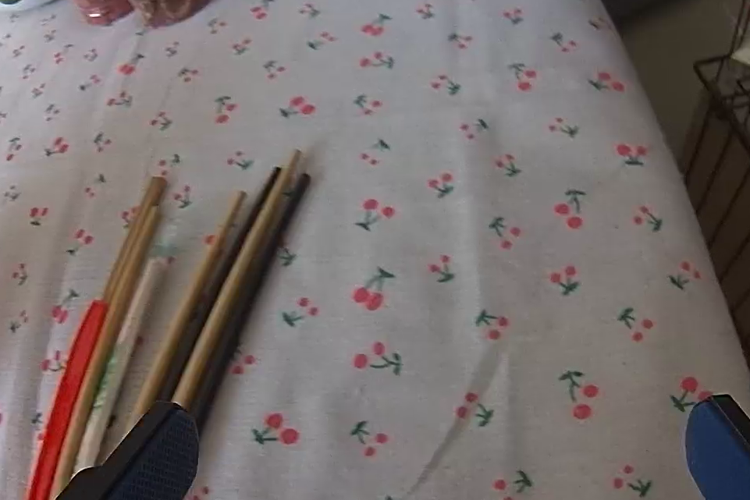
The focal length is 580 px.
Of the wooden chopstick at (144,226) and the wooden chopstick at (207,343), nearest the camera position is the wooden chopstick at (207,343).
